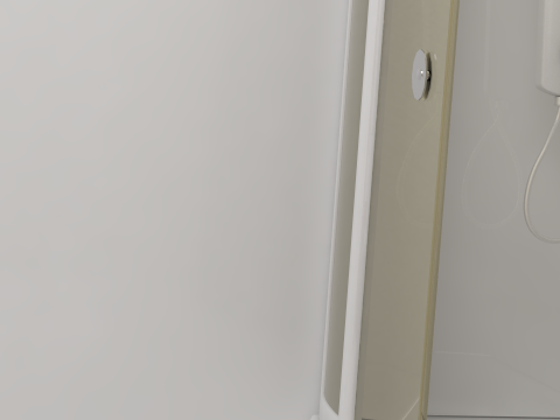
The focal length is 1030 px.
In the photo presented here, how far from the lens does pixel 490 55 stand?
9.19 ft

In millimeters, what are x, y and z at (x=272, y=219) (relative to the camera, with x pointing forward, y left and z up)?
(2730, 21, -26)

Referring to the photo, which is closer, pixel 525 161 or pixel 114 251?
pixel 114 251

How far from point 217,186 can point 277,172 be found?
163 mm

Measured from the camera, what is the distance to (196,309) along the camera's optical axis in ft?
8.87

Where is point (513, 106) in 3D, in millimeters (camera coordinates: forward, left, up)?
(2829, -633, 280)

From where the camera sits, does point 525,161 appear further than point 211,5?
Yes

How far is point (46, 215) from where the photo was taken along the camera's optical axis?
2.60 m

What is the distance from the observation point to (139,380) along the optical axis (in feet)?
8.81

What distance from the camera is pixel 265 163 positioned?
2714 mm

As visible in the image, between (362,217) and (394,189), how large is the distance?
128 millimetres

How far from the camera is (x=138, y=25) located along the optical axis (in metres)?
2.61

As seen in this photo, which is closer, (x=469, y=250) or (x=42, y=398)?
(x=42, y=398)

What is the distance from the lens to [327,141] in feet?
9.01

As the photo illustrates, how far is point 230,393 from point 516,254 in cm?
87

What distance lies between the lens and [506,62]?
2815 mm

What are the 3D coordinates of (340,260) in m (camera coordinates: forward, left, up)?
(2.58, -0.15, -0.13)

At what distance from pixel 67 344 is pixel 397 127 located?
102 cm

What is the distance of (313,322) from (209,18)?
85 cm

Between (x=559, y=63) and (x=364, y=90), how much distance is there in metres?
0.58

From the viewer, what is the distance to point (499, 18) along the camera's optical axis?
2.80 metres
